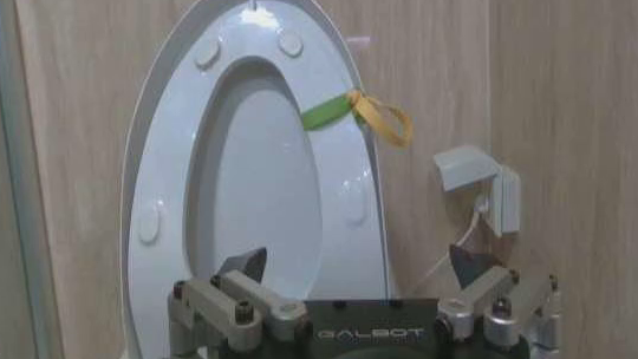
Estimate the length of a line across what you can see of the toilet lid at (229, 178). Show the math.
True span: about 37.3 cm
Edge pixels: (122, 190), (376, 162)
Apparent span = sqrt((376 - 122)^2 + (190 - 162)^2) = 256 px
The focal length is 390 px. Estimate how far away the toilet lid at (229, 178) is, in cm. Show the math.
Distance = focal length * true span / apparent span = 390 * 37.3 / 256 = 56.8 cm
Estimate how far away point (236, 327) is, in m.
0.13
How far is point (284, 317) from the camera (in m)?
0.13
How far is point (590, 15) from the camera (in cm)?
53.8
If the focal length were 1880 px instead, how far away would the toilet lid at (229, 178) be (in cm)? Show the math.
Distance = focal length * true span / apparent span = 1880 * 37.3 / 256 = 273.9 cm
